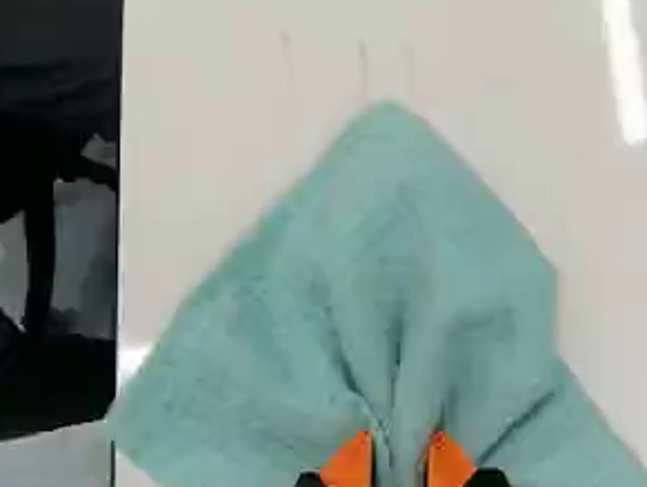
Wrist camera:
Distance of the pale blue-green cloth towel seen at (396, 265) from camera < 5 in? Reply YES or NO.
NO
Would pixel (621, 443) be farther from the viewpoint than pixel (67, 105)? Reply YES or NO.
NO
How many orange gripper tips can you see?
There are two orange gripper tips.
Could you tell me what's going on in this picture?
A gripper with orange tips is at a teal cloth lying on a white surface, with dark shapes off to the left.
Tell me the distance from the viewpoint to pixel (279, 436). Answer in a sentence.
Its depth is about 7.2 in.
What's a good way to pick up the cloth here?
Pinch a raised fold of the fabric between the fingertips and lift it gently.
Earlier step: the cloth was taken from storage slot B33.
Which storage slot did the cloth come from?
Slot B33
